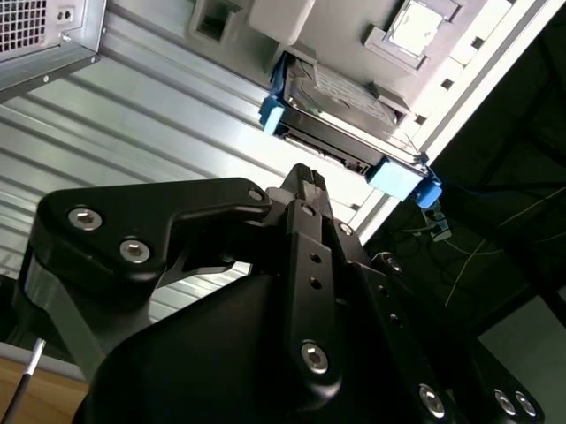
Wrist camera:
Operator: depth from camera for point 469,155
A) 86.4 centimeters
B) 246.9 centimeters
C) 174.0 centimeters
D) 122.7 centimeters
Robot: D)
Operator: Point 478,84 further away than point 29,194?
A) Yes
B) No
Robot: B)
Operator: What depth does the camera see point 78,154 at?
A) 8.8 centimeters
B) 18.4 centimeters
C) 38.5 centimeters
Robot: C)
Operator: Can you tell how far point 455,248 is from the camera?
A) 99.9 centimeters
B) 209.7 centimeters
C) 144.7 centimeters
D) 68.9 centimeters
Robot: C)
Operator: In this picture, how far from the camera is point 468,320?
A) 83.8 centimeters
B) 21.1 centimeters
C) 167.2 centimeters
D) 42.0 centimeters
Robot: C)
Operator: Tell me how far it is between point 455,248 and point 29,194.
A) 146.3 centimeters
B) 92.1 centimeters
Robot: A)
